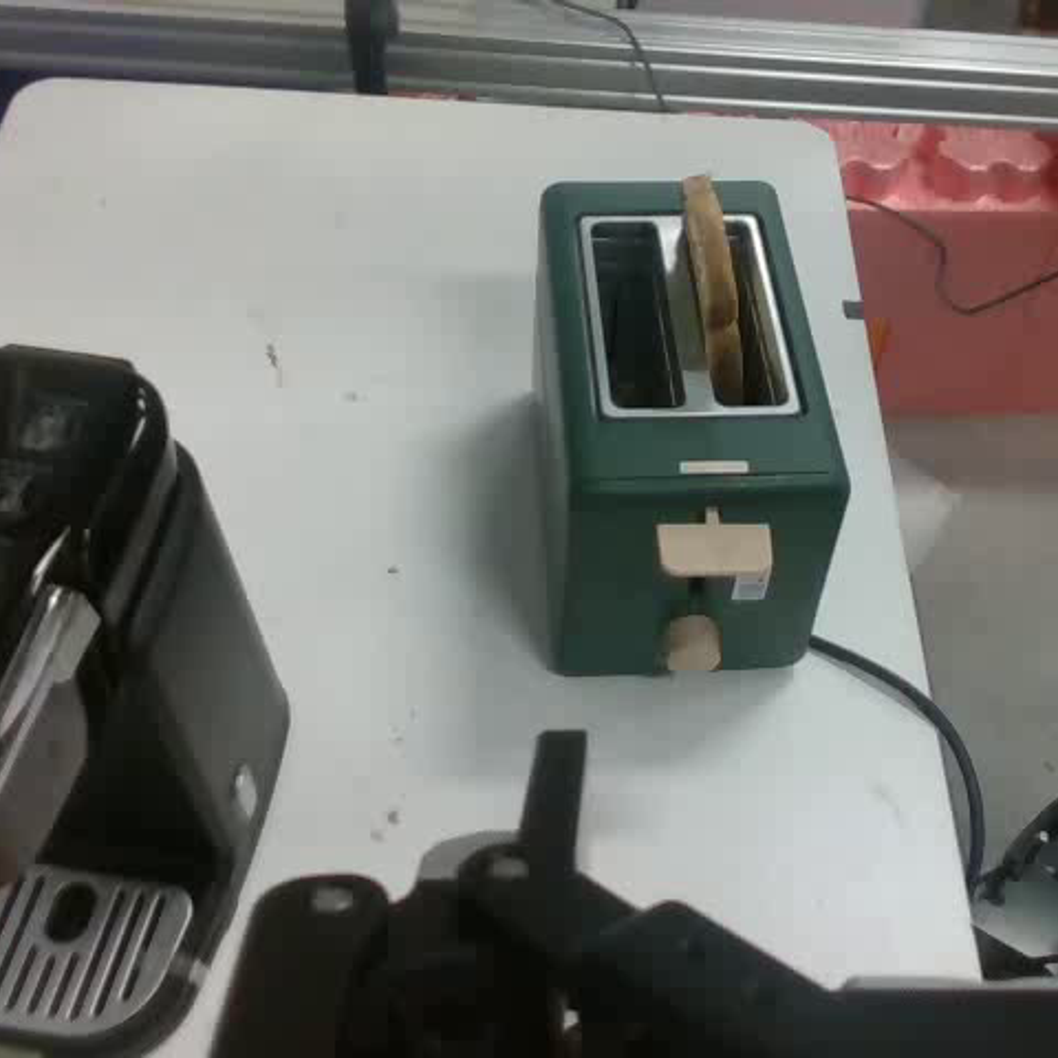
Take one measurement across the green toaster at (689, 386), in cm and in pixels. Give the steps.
True size: about 26.5 cm
Edges: (678, 184), (705, 668)
Apparent size = sqrt((705 - 678)^2 + (668 - 184)^2) = 485 px
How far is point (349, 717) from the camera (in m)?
0.680
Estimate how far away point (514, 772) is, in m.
0.667
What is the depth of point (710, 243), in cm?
62.3
